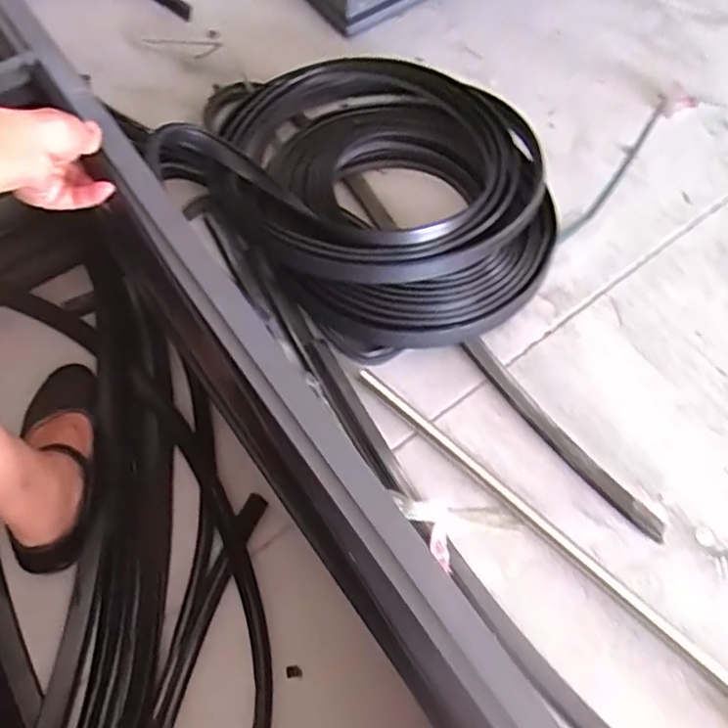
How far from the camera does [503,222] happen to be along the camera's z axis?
83.6 cm

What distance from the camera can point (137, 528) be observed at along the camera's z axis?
2.417ft

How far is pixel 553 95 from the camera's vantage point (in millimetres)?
1043

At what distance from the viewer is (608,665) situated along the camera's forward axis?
0.684 metres

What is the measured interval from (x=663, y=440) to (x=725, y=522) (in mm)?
126

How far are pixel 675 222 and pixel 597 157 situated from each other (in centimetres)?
16.7

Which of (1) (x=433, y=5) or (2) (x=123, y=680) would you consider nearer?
(2) (x=123, y=680)

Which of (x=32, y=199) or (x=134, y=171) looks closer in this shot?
(x=32, y=199)

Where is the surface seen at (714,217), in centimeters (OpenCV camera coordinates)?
(55.7, -23.2, 95.0)

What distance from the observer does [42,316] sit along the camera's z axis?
832mm

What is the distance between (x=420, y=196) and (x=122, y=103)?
542 millimetres

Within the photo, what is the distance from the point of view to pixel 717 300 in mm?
891

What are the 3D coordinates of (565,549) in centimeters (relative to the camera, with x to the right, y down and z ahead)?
(25.2, 23.2, 74.9)

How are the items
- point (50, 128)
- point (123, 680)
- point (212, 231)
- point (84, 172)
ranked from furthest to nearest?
1. point (212, 231)
2. point (123, 680)
3. point (84, 172)
4. point (50, 128)

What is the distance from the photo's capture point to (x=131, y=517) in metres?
0.740

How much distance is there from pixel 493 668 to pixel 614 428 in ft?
1.436

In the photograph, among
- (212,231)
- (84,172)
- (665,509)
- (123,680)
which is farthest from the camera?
(212,231)

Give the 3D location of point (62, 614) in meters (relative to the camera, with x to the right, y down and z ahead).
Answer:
(-0.355, 0.294, 0.704)

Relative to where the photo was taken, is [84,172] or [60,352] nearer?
[84,172]

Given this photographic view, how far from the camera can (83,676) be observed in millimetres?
668

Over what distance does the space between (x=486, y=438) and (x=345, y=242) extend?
12.71 inches

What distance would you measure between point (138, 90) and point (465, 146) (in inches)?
22.17

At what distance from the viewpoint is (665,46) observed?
1.083 metres
